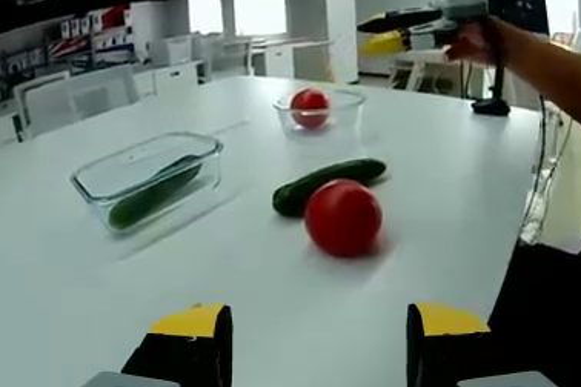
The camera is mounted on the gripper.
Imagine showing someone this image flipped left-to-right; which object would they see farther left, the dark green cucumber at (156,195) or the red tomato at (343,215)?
The red tomato
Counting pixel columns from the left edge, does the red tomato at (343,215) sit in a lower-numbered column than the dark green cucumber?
No
